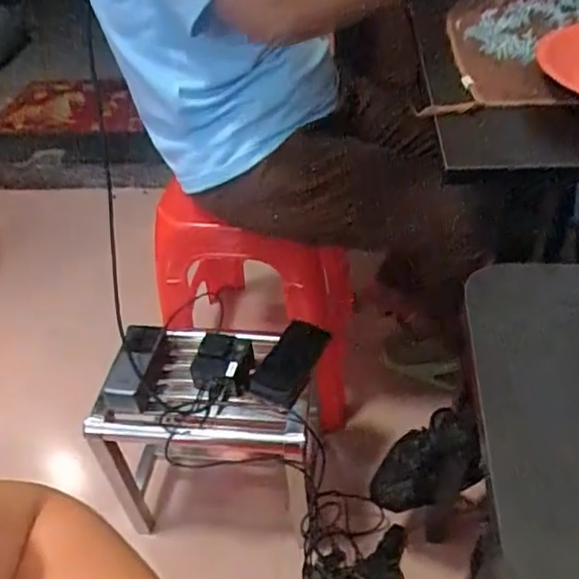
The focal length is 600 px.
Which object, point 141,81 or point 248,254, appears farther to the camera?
point 248,254

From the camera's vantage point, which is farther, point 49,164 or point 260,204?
point 49,164

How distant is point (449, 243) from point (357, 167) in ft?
1.025

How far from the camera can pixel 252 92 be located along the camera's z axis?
84.5 cm

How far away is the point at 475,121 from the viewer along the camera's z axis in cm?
54.6

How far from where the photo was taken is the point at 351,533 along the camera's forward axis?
102.5 centimetres

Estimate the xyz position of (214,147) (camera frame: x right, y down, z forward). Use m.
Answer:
(-0.112, -0.213, 0.892)

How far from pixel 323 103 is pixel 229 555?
0.788 m

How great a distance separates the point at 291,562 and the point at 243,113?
2.458 feet

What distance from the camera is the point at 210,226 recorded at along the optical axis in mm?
952

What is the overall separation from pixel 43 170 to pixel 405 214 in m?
1.456

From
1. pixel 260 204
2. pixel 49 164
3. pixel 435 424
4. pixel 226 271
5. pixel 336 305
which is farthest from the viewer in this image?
pixel 49 164

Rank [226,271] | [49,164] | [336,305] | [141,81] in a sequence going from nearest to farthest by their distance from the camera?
[141,81] → [226,271] → [336,305] → [49,164]

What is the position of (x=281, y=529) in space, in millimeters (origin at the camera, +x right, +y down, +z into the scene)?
(-14, 426, 1060)

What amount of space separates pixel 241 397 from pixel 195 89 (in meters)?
0.436

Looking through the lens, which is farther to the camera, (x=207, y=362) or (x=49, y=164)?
(x=49, y=164)

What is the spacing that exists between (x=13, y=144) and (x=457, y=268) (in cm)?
162.5

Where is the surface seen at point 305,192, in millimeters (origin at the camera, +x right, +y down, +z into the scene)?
(24, -148, 904)

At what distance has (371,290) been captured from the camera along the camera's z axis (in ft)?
4.106

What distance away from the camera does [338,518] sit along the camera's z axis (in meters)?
1.005

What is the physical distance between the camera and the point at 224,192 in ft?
2.955

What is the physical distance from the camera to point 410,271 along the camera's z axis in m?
1.189

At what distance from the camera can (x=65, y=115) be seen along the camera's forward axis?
7.406 feet
